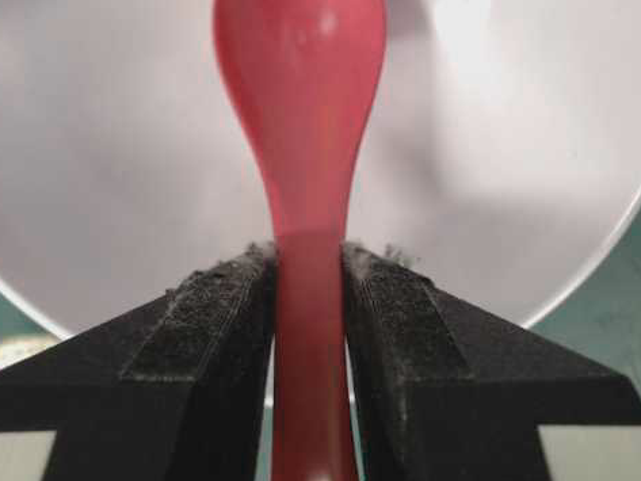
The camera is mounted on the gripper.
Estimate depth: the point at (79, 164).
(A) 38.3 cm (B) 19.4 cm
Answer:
(B)
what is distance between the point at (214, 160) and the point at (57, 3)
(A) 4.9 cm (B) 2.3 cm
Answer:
(A)
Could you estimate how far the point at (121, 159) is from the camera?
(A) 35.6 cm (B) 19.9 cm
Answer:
(B)
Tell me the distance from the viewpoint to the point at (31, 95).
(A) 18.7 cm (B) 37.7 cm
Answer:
(A)
